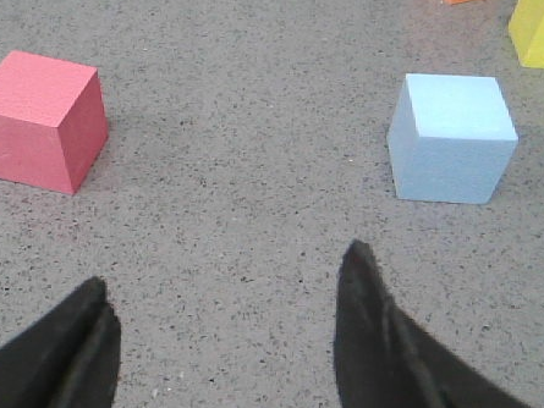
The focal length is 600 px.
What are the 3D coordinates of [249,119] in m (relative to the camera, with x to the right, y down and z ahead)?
(-0.017, -0.064, 0.448)

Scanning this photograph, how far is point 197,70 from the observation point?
484 millimetres

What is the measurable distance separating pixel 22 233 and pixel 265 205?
0.154 m

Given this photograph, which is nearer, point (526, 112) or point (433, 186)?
point (433, 186)

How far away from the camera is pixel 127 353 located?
31.9 cm

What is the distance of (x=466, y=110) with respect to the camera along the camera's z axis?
0.376m

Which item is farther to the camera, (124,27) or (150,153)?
(124,27)

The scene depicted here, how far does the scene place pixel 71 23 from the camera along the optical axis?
1.698 feet

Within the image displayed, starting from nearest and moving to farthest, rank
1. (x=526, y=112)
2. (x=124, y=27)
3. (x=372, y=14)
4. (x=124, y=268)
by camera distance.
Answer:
(x=124, y=268), (x=526, y=112), (x=124, y=27), (x=372, y=14)

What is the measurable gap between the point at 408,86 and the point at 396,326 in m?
0.317

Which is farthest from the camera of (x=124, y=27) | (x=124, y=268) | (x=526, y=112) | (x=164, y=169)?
(x=124, y=27)

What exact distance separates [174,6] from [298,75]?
0.147 metres

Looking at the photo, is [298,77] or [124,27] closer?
[298,77]

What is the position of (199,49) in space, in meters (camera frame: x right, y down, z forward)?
(-0.061, -0.131, 0.503)

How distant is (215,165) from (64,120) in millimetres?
109

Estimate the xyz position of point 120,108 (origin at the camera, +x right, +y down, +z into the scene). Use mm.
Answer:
(-115, -73, 448)

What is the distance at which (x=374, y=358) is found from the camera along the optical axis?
101 mm

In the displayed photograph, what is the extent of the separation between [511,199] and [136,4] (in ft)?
1.191

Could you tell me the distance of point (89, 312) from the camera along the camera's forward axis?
0.099 m

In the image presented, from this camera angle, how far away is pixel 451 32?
1.770 ft

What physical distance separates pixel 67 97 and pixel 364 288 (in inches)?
11.78

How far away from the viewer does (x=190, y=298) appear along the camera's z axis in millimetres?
344

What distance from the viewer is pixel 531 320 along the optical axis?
351 mm
